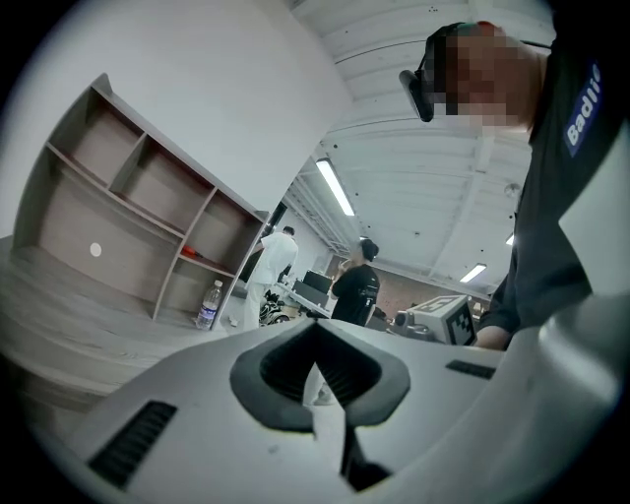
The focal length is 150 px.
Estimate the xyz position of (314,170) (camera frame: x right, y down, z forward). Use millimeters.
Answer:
(0, -1379, 2387)

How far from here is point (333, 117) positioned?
0.967m

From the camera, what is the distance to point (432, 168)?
4.615 ft

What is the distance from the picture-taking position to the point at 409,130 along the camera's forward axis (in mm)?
1146

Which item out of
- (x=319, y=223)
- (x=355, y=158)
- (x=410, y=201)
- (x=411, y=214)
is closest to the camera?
(x=355, y=158)

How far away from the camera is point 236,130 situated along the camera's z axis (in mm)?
516

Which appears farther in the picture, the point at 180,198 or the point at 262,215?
the point at 262,215

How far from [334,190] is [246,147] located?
5.588 ft

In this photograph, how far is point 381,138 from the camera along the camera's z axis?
141.6 centimetres

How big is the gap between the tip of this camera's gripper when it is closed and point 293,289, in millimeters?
2988

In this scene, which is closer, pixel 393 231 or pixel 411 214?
pixel 411 214

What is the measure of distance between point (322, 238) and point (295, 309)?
9.308ft

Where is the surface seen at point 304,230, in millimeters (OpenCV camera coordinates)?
(-330, -662, 4927)

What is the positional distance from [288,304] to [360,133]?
3.240m

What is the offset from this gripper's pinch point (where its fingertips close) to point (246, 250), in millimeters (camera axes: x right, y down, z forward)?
(-299, -54, 496)

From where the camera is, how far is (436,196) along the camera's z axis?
174.0 cm

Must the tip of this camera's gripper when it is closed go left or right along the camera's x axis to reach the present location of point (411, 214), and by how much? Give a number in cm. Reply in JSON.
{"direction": "right", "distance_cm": 175.9}

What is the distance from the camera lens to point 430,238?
271.1 centimetres

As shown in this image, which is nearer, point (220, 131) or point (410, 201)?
point (220, 131)

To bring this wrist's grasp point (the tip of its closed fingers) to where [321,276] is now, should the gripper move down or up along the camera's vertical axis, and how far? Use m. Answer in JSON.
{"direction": "down", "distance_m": 0.441}

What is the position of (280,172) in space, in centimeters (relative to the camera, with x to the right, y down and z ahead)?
(-19.2, -43.6, 76.6)

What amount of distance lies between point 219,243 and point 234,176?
0.312 metres

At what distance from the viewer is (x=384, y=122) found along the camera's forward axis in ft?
3.984

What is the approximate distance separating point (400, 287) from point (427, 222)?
296.6 centimetres

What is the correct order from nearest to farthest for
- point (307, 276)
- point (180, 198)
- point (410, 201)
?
point (180, 198) → point (410, 201) → point (307, 276)

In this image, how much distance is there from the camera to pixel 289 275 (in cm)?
340.7

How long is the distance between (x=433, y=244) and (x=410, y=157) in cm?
227.9
